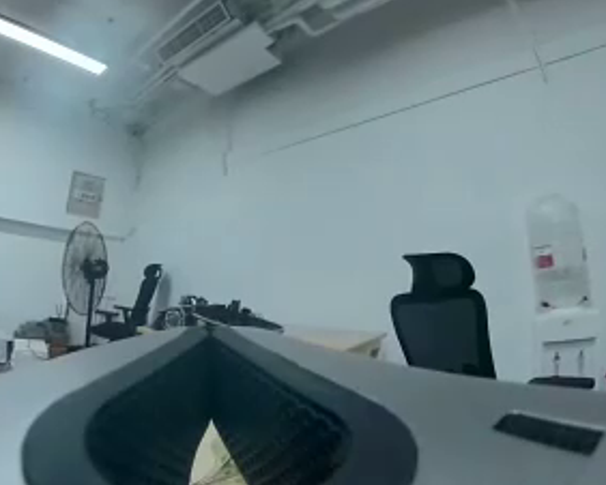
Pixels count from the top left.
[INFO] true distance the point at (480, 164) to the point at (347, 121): 1.02 meters
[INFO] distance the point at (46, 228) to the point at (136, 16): 2.89 meters
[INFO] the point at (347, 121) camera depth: 2.44 meters
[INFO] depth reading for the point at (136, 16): 2.37 meters
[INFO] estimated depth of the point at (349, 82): 2.44 meters
